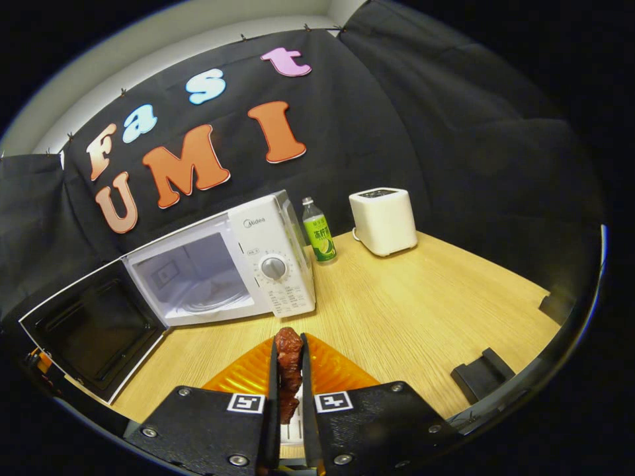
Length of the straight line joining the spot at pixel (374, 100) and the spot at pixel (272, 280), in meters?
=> Taking depth into account, the spot at pixel (374, 100) and the spot at pixel (272, 280) are 0.915m apart.
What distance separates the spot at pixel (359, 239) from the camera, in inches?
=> The spot at pixel (359, 239) has a depth from the camera of 28.9in.
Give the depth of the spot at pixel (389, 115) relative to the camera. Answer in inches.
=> The camera is separated from the spot at pixel (389, 115) by 28.7in.
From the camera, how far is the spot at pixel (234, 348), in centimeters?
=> Relative to the camera, the spot at pixel (234, 348) sits at a depth of 33.3cm.
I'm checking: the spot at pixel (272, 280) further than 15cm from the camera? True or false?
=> True.
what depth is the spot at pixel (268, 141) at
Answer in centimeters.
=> Measured from the camera, the spot at pixel (268, 141) is 71.9cm away.
